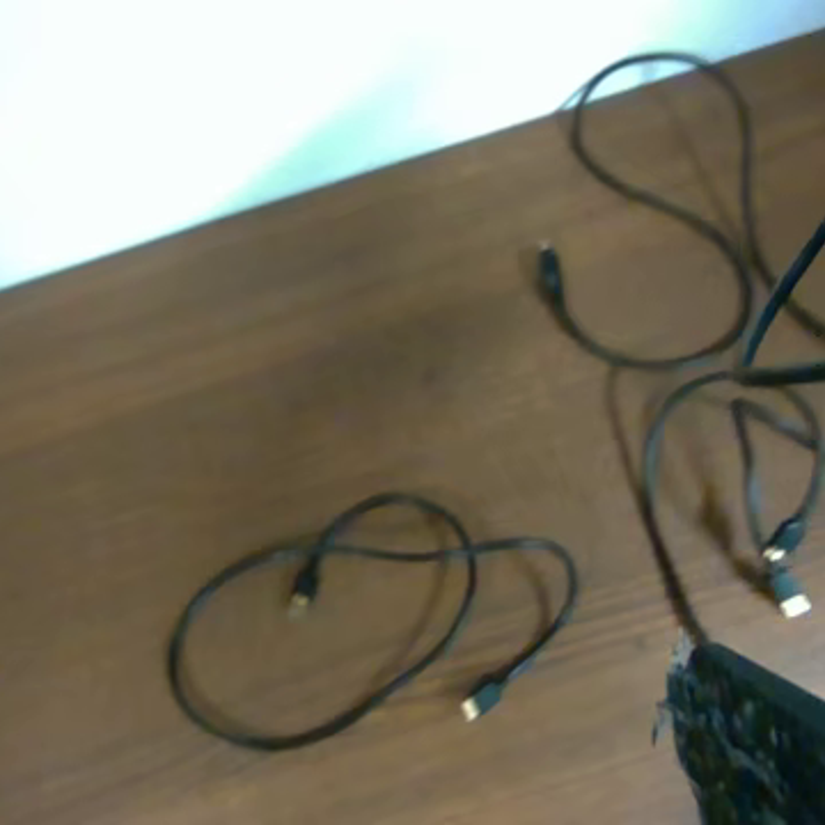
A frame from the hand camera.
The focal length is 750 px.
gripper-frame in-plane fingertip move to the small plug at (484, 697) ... right 94mm, down 295mm
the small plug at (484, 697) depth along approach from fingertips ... 272mm
